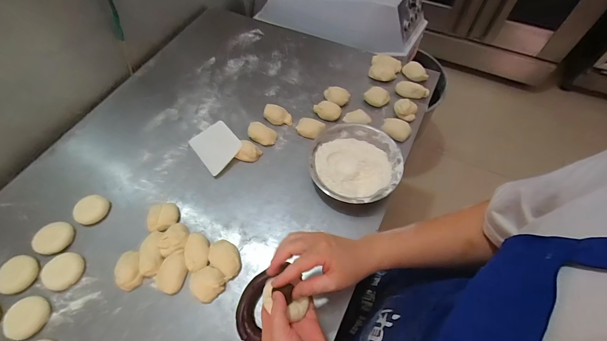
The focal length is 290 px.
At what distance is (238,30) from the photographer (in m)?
1.007

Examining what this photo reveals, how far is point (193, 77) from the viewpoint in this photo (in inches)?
32.58

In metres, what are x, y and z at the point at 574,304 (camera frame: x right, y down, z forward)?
(0.176, 0.087, 0.189)

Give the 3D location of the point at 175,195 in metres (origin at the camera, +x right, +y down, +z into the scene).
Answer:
(-0.276, 0.054, 0.629)

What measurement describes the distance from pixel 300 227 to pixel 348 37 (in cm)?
77.4

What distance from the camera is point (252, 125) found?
2.298ft

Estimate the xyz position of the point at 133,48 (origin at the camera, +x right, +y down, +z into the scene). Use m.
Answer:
(-0.485, -0.348, 0.831)

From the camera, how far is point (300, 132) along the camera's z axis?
70.0 cm

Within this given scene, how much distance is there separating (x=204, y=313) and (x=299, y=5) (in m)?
0.951

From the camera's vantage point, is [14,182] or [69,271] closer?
[69,271]

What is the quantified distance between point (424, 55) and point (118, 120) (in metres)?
1.171

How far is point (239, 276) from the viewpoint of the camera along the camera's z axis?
54.5 cm

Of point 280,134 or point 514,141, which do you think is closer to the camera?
point 280,134

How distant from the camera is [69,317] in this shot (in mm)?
517

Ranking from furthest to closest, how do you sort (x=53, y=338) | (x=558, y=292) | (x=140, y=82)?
(x=140, y=82), (x=53, y=338), (x=558, y=292)

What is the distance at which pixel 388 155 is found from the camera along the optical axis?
62.9 cm

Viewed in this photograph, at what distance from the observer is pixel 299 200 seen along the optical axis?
2.034ft

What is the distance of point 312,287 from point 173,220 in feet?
1.143

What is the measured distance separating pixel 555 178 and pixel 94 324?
707 mm

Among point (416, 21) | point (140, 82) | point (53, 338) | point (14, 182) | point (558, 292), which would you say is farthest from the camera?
point (416, 21)

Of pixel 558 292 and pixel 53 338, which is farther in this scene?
pixel 53 338

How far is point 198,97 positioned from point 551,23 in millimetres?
1748

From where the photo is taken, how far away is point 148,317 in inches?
20.31
